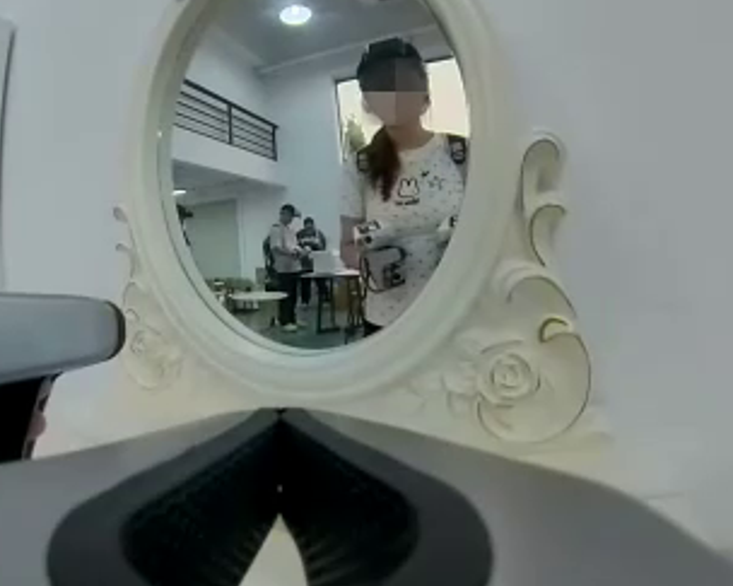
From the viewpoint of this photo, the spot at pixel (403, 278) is 412 millimetres away.
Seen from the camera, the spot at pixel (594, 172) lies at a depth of 336 millimetres.
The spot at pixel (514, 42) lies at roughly 326 millimetres from the camera.
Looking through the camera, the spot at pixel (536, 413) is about 372 millimetres away.
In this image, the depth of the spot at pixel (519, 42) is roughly 326 millimetres.
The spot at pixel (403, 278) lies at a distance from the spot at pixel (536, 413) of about 197 millimetres.
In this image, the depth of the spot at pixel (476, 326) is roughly 378 millimetres.
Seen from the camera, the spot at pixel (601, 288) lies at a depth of 351 millimetres.
